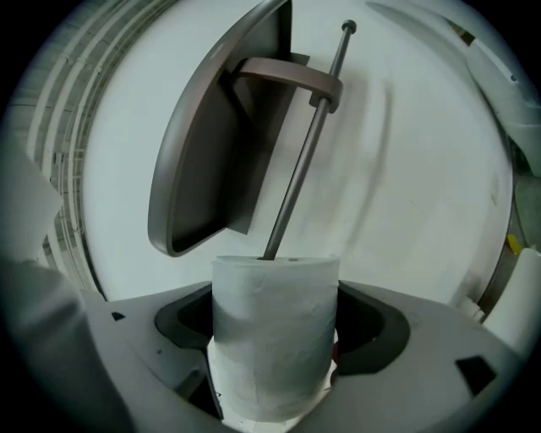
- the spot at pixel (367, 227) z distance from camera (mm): 141
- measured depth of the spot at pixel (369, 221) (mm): 139
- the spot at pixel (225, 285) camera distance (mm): 73
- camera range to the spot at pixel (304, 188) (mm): 143
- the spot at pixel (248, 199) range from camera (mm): 150
